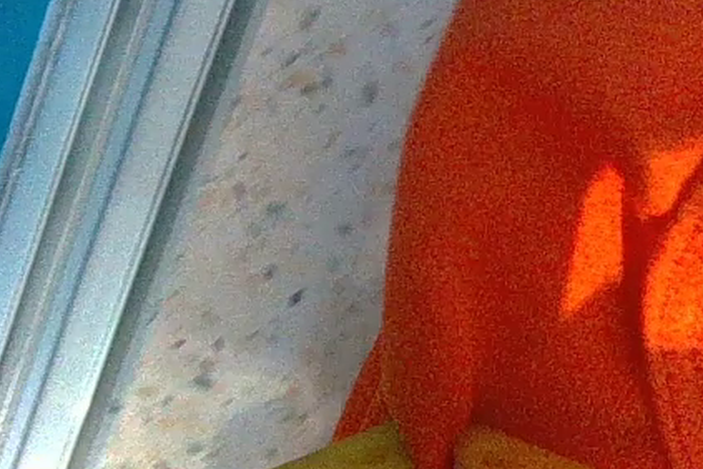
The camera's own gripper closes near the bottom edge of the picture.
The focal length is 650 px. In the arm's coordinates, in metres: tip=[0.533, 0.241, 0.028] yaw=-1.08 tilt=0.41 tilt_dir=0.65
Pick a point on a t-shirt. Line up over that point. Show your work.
T-shirt: at (559, 155)
Going straight down, the gripper lands at: (439, 429)
Offset right in the image ≈ 0.018 m
Offset up in the image ≈ 0.044 m
Image right, in the arm's axes = (cos(yaw), sin(yaw)) = (cos(-1.08), sin(-1.08)) = (0.471, -0.882)
Image up, in the arm's axes = (-sin(yaw), cos(yaw)) = (0.882, 0.471)
Move = offset right × image right + offset up × image up = 0.018 × (0.471, -0.882) + 0.044 × (0.882, 0.471) = (0.047, 0.005) m
Goal = tip + move = (0.533, 0.241) + (0.047, 0.005) = (0.580, 0.246) m
Length of the move = √(0.047² + 0.005²) = 0.047 m
Lined up before moving (within 0.02 m)? 0.047 ≥ 0.02, so no
